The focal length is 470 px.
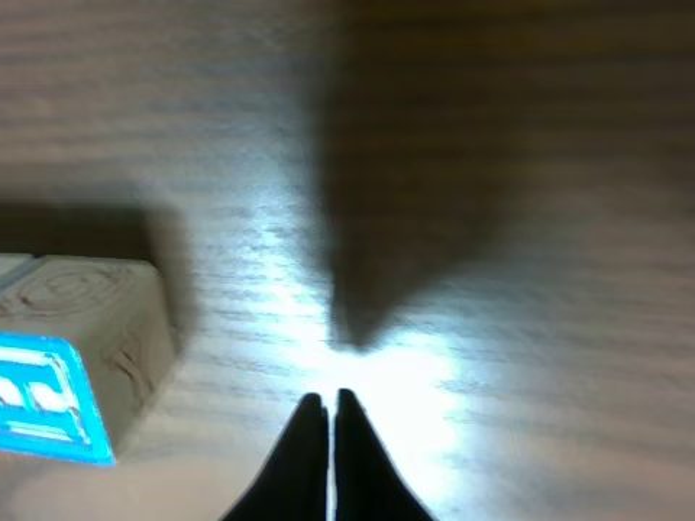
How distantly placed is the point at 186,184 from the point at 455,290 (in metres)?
0.060

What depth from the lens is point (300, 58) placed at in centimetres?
8.2

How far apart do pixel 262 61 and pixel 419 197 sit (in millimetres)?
38

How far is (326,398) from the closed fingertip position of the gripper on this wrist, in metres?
0.022

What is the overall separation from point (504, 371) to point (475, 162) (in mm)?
48

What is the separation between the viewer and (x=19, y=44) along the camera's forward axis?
86 millimetres

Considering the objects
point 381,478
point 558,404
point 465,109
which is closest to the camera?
point 381,478

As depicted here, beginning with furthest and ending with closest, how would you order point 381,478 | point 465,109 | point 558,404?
point 558,404, point 465,109, point 381,478

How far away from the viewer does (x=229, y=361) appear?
11.6 centimetres

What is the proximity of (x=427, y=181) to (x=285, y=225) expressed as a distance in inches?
1.17

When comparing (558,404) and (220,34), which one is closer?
(220,34)

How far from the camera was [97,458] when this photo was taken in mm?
92

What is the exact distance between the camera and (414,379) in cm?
11.0

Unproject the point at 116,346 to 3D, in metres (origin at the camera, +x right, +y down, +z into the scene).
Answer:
(-0.046, 0.017, 0.091)

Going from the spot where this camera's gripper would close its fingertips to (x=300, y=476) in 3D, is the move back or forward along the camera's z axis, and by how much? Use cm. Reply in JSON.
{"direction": "back", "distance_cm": 3.0}

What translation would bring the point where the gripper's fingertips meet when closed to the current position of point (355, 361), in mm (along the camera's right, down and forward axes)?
(8, -11, 16)

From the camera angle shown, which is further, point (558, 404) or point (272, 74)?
point (558, 404)

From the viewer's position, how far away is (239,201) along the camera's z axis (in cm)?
9.6

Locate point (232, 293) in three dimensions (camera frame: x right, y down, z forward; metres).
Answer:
(-0.026, 0.007, 0.106)

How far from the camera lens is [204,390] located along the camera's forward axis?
12.1 cm

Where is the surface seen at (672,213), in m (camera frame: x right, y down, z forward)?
(0.058, -0.008, 0.086)

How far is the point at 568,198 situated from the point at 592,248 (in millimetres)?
11

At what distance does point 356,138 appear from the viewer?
0.286 ft

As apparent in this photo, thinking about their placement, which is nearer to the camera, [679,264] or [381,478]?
[381,478]

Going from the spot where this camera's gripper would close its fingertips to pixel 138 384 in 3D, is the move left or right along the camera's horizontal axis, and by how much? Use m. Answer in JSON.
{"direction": "left", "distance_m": 0.040}

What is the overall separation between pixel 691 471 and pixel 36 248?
161mm

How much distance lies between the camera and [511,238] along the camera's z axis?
0.092 meters
